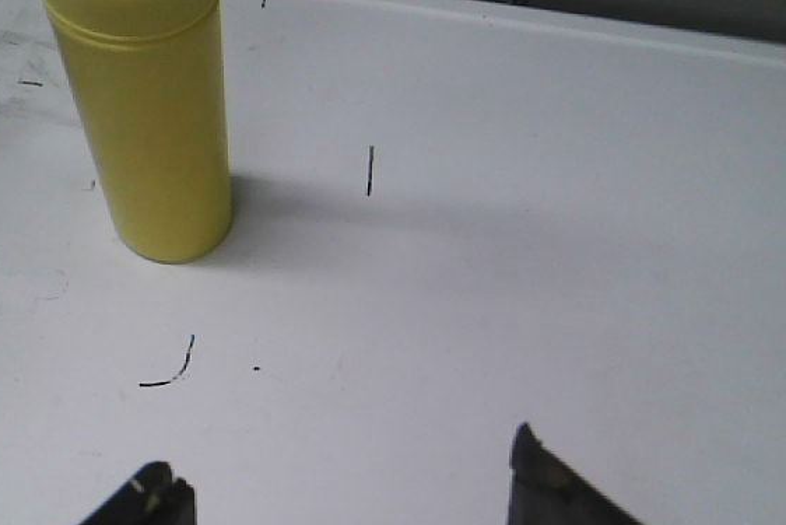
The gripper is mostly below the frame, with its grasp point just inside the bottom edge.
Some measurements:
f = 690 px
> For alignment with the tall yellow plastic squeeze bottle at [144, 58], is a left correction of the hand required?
Yep.
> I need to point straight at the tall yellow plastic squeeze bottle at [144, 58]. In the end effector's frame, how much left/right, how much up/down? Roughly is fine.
73 millimeters left, 71 millimeters up.
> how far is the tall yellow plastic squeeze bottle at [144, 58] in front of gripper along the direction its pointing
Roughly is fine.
168 millimeters.
